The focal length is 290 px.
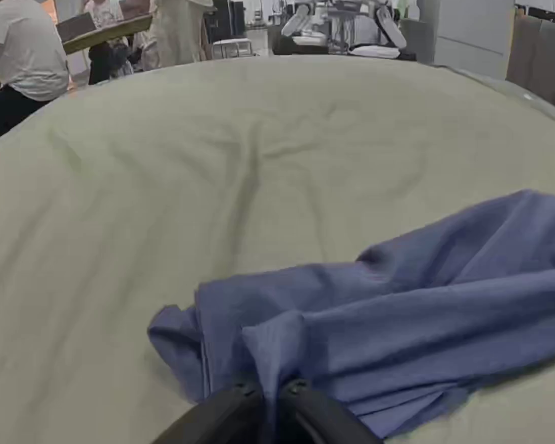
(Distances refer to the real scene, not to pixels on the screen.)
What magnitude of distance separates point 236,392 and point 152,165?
0.872 ft

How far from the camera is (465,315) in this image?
0.114 metres

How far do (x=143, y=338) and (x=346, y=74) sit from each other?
685 millimetres

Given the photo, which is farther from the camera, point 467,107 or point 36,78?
point 36,78

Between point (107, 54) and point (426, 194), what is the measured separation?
268.5 cm

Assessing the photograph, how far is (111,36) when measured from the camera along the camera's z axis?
1356 millimetres

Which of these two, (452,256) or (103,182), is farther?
(103,182)

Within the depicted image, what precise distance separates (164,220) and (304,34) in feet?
13.479

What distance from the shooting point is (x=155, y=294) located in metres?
0.160

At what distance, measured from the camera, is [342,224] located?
203 millimetres

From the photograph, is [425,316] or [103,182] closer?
[425,316]

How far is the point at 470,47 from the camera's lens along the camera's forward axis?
7.667 ft

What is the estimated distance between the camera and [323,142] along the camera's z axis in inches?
12.12

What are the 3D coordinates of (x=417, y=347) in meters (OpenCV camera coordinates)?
(0.065, 0.056, 0.113)

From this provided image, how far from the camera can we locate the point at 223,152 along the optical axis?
0.976 ft

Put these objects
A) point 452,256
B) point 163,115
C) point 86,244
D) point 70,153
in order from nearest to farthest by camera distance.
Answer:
1. point 452,256
2. point 86,244
3. point 70,153
4. point 163,115

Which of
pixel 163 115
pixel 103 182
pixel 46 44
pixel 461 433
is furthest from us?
pixel 46 44

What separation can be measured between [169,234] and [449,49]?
351.6cm

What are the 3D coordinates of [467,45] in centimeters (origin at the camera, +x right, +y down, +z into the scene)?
(207.9, -196.9, 233.2)

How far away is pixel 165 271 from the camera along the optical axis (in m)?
0.173

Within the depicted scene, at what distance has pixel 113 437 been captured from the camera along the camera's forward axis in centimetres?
9.3

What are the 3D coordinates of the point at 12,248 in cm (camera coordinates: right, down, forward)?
(-25.4, 1.9, 19.7)

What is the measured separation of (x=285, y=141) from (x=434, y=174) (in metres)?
0.162
